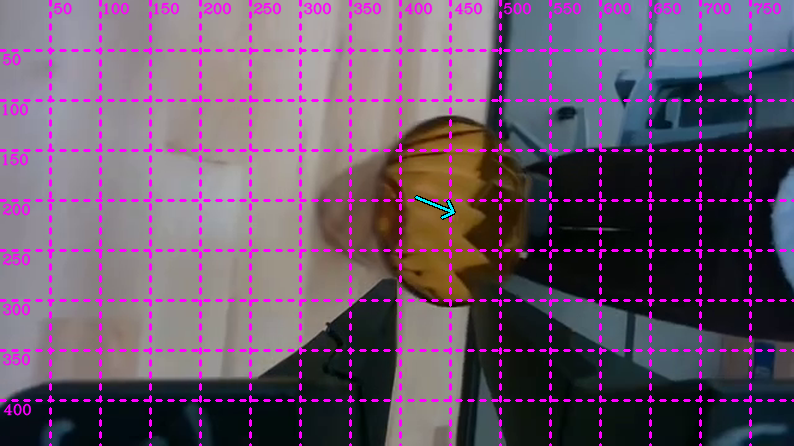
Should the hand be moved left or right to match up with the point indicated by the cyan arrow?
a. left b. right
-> b.
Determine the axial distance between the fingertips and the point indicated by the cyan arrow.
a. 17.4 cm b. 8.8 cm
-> b.
